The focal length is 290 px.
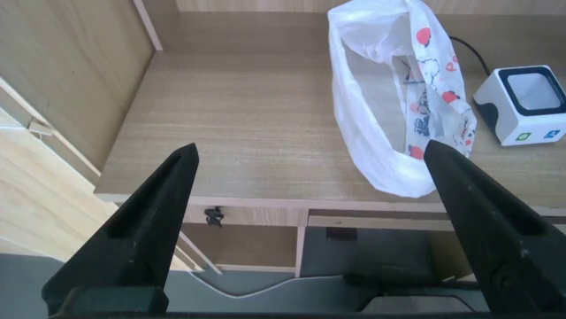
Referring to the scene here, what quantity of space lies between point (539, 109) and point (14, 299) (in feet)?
5.081

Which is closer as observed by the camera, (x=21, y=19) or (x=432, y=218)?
(x=21, y=19)

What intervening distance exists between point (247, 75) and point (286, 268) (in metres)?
0.629

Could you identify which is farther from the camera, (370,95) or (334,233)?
(334,233)

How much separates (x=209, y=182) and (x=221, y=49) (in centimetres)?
30.2

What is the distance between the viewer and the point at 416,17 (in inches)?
17.72

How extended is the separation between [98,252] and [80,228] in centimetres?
69.8

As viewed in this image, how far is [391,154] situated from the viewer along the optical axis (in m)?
0.331

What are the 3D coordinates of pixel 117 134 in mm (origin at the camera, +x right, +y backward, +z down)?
(-275, -477, -52)

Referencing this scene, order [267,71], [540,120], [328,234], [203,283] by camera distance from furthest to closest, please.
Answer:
[328,234]
[203,283]
[267,71]
[540,120]

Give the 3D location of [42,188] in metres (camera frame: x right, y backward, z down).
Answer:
(-0.389, -0.466, 0.036)

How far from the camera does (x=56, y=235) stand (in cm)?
69.8

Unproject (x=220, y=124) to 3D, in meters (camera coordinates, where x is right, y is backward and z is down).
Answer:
(-0.102, -0.469, -0.066)

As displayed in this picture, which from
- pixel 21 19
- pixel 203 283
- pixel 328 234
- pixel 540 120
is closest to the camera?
pixel 21 19

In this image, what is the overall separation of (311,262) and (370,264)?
208 mm

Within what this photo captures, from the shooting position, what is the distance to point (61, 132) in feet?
1.209

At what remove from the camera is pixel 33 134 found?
341 millimetres

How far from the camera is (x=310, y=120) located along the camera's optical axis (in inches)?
18.71

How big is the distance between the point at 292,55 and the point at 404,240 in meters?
0.820

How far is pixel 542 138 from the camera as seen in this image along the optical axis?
0.439m

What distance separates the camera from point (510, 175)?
42.5 centimetres

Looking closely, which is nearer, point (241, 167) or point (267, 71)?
point (241, 167)

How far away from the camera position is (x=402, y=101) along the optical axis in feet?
1.626
